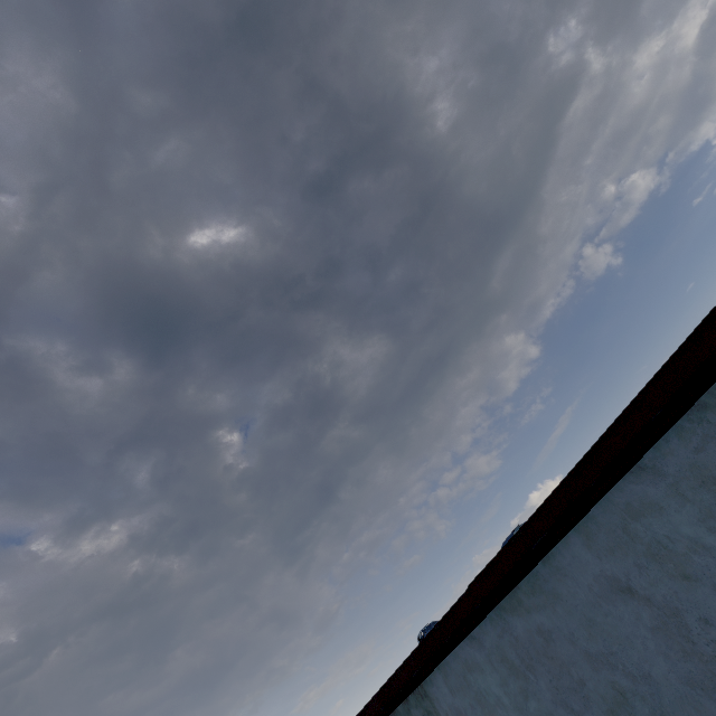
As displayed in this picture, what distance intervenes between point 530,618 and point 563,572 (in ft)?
1.98

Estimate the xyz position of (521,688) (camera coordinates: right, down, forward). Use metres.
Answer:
(1.50, 3.02, 3.27)

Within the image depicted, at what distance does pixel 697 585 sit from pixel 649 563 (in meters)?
0.25

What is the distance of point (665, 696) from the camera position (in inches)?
97.5

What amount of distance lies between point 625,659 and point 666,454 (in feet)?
5.19

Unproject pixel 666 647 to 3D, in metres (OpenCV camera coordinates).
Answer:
(2.13, 2.00, 2.47)

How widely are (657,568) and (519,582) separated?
113 centimetres

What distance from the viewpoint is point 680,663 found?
2.41 metres

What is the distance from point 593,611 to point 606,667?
0.39 metres

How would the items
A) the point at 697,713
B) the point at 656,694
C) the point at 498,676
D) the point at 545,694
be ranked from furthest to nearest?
the point at 498,676 → the point at 545,694 → the point at 656,694 → the point at 697,713

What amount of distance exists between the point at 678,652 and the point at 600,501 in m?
0.99

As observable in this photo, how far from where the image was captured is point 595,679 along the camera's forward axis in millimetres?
2809

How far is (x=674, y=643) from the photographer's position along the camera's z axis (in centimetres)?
244

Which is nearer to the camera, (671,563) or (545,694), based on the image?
(671,563)

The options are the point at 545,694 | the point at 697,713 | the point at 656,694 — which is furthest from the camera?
the point at 545,694

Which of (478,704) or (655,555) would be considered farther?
(478,704)

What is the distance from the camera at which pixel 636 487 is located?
261 cm

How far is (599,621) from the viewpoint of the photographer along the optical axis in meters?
2.79

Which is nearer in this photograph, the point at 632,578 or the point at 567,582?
the point at 632,578

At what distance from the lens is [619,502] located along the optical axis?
269 cm

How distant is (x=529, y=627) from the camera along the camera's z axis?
3.22 meters

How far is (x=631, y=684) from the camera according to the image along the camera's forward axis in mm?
2627

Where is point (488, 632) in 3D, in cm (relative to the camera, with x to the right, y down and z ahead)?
(129, 272, 354)
